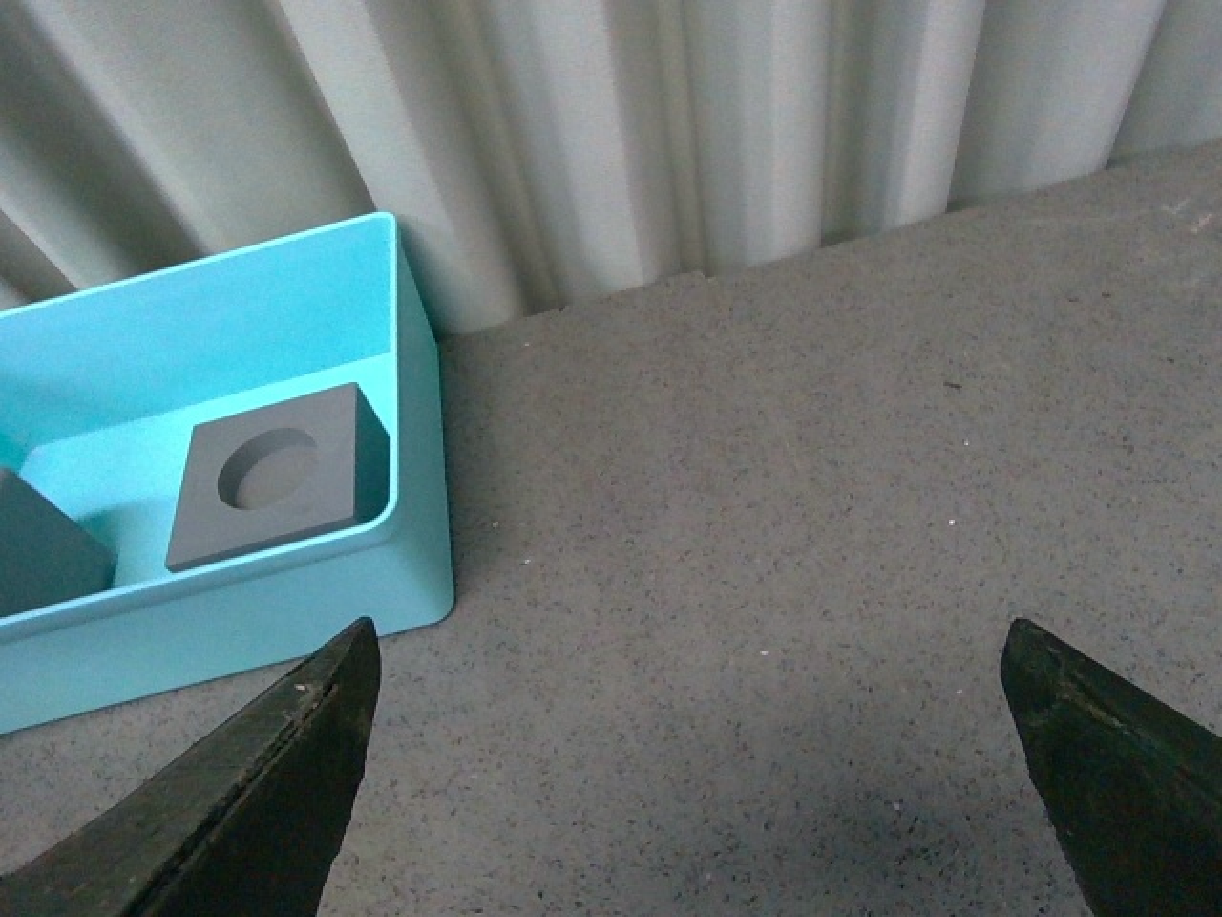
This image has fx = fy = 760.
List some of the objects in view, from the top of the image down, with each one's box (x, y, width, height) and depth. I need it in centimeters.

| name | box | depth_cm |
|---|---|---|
| light blue bin | [0, 214, 453, 518] | 50.6 |
| dark gray block | [166, 384, 224, 187] | 37.6 |
| dark gray block | [0, 468, 115, 149] | 38.5 |

